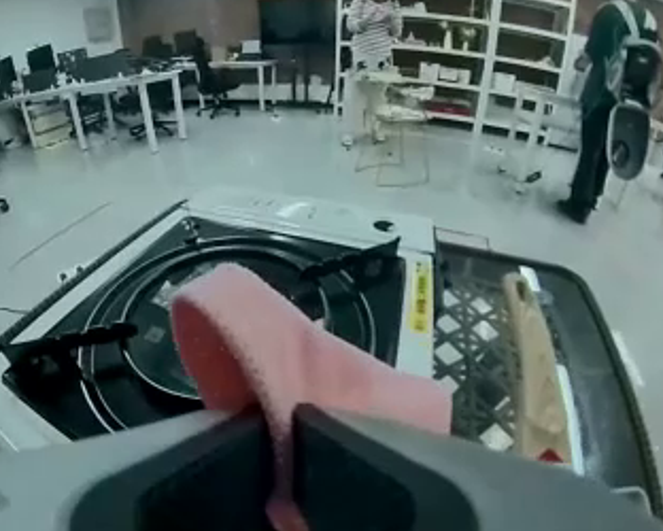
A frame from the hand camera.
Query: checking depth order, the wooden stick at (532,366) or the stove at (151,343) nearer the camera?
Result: the stove
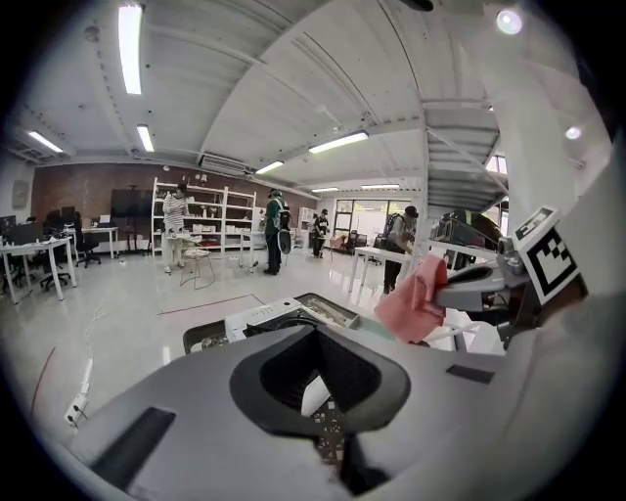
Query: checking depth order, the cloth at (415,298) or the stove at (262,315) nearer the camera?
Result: the cloth
